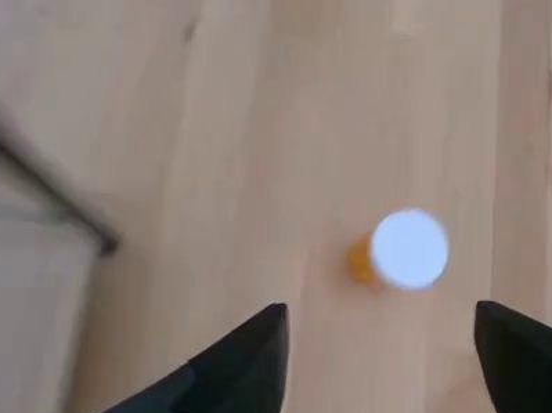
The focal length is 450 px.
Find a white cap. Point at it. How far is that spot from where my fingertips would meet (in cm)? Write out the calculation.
Where the fingertips would meet: pixel (388, 322), depth: about 10.9 cm
White cap: pixel (407, 246), depth: about 25.9 cm
Forward = object depth - fingertip depth = 25.9 - 10.9 = 15.0 cm
Right of the fingertips: about 2.6 cm
Down from the fingertips: about -1.8 cm
Distance = sqrt(forward^2 + right^2 + down^2) = sqrt(15.0^2 + 2.6^2 + (-1.8)^2) = 15.3 cm
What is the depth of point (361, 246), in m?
0.313
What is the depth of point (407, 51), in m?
0.353
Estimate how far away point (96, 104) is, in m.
0.291
